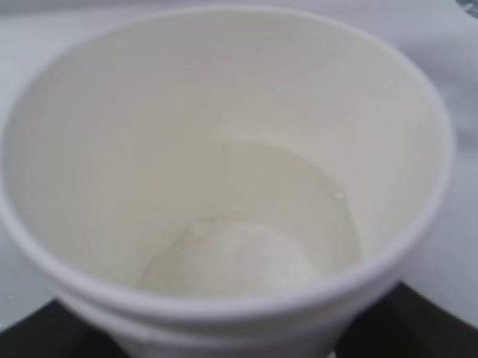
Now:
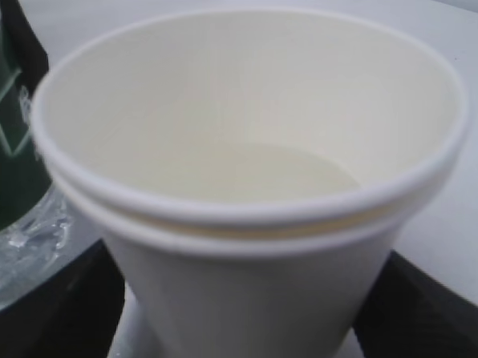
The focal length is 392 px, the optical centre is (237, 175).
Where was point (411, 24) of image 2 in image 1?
out of view
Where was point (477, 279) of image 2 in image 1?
out of view
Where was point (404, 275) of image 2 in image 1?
on the gripper
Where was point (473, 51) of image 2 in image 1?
out of view
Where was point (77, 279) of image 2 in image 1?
on the gripper
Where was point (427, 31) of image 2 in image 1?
out of view
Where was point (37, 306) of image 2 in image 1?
on the gripper
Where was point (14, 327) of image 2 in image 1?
on the gripper
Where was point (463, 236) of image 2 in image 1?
out of view
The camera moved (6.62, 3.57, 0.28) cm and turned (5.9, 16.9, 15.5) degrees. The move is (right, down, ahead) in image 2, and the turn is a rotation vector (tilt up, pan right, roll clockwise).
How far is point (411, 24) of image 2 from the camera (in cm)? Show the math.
Same point in image 1: out of view, so can't triangulate
Depth ≈ 34.4 cm
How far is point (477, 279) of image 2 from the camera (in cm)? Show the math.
Same point in image 1: out of view, so can't triangulate
Depth ≈ 14.5 cm
